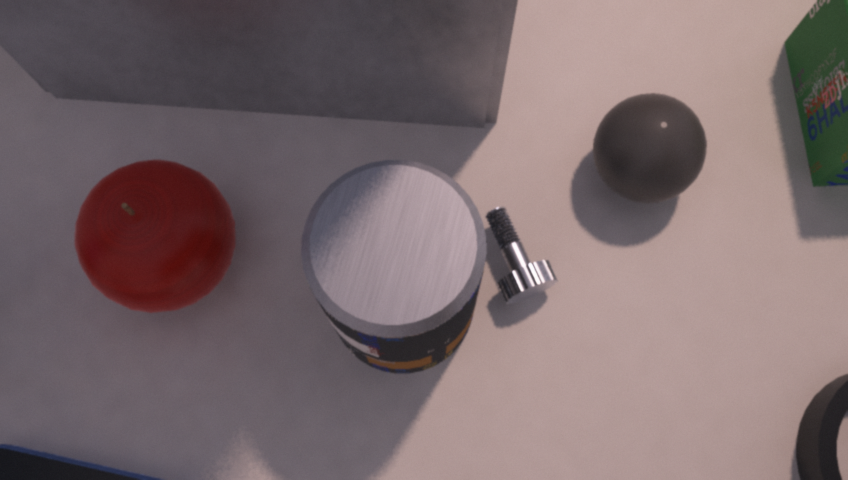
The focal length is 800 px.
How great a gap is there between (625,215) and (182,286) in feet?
0.763

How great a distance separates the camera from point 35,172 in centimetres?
44.4

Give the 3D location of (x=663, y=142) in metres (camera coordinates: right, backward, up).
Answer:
(0.115, -0.385, 0.047)

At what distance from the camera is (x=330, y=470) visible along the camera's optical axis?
15.54 inches

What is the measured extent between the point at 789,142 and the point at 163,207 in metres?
0.335

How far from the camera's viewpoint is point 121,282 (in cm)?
36.5

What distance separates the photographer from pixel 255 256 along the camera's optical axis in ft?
1.404

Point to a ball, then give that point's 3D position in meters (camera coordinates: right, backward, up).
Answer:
[649,148], at (0.109, -0.386, 0.044)

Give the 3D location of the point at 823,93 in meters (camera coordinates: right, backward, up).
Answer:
(0.210, -0.420, 0.077)

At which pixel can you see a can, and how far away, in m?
(396, 263), 0.312 m

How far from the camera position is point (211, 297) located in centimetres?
42.1

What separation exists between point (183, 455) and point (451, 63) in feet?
0.768

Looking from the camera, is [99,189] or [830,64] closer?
[99,189]

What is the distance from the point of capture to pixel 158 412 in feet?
1.325

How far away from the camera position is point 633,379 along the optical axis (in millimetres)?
406

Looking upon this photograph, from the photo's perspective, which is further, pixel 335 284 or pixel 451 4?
pixel 451 4

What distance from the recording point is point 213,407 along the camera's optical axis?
404mm
